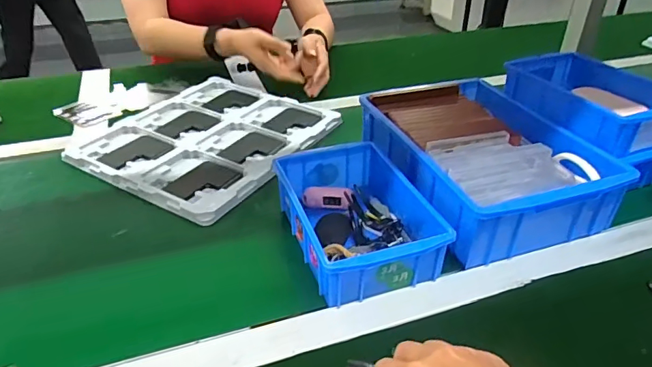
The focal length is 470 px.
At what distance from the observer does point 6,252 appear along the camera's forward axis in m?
0.513

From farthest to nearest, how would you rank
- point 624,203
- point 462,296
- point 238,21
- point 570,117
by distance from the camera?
point 238,21, point 624,203, point 570,117, point 462,296

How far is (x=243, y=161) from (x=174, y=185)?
10.2cm

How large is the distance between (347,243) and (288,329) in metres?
0.124

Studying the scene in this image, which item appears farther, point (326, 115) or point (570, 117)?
point (326, 115)

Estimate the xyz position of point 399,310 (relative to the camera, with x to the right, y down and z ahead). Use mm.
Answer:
(71, 123, 457)

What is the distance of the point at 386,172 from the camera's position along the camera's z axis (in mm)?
556

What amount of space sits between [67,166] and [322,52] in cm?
45.6

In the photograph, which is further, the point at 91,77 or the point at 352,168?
the point at 91,77

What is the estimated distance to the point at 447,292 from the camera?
46.7 centimetres

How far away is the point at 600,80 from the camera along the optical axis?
2.180 feet

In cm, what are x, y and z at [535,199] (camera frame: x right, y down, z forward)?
(20.2, 1.5, 45.5)

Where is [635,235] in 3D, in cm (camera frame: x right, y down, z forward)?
(35.6, 6.0, 54.1)

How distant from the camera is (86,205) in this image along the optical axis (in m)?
0.571

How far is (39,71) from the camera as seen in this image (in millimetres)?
2458

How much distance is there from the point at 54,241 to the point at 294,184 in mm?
278

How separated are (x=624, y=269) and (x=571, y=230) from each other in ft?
0.209

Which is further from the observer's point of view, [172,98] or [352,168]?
[172,98]

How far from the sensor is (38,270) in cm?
50.1

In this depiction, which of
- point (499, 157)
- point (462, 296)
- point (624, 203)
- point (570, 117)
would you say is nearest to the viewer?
point (462, 296)

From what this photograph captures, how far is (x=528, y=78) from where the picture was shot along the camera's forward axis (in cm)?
62.2

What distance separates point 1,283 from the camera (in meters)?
0.484

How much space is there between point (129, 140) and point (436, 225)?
465 mm
